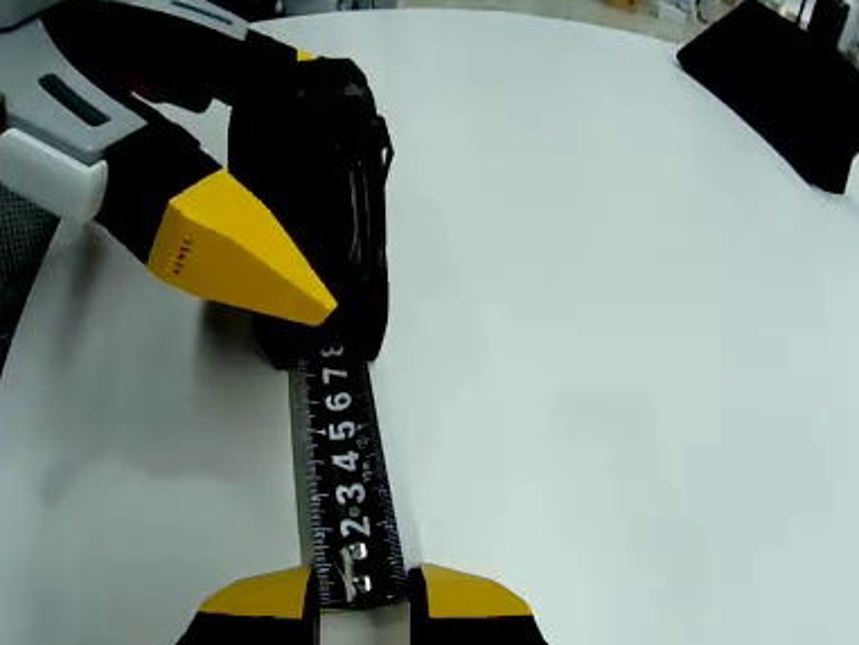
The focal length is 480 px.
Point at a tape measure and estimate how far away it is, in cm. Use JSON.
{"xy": [357, 560], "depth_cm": 10.9}
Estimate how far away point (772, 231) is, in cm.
21.0
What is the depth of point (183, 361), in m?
0.172
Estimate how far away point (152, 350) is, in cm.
17.5
